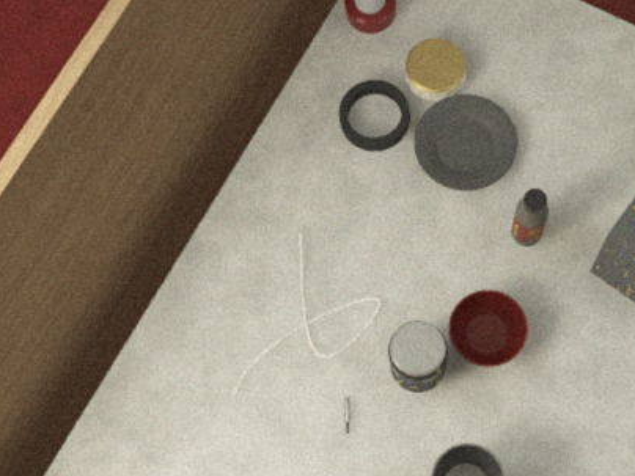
Question: How far away does the can near x=436, y=69 sit from the point where this was shot? Answer in feet. Tell me briefly.
Answer: Estimated at 5.3 feet.

Question: How far is the plate near x=466, y=142 from the bottle near x=530, y=217? Answer in feet. Tell me briefly.
Answer: Roughly 0.6 feet.

Question: Pick the nearer of the surface at x=82, y=146 and the plate near x=466, y=142. Tell me briefly.
Answer: The closer one is the surface at x=82, y=146.

Question: I'd like to know the distance between the surface at x=451, y=327 and the can near x=436, y=69. Answer in feet. Tell me briefly.
Answer: Somewhere around 1.2 feet.

Question: How far from the surface at x=426, y=126 is the surface at x=88, y=58? Answer in feet. Tell me briefly.
Answer: About 1.8 feet.

Question: what is distance of the bottle near x=530, y=217 to the camera
Answer in feet. Tell me briefly.
Answer: Estimated at 4.8 feet.

Question: The surface at x=511, y=40 from the surface at x=82, y=146, distance? Answer in feet. Tell me briefly.
Answer: Around 2.2 feet.

Question: Tell me the distance between the surface at x=618, y=285 and the surface at x=440, y=145. Answer in feet. Tell me briefly.
Answer: Best guess: 1.0 feet.

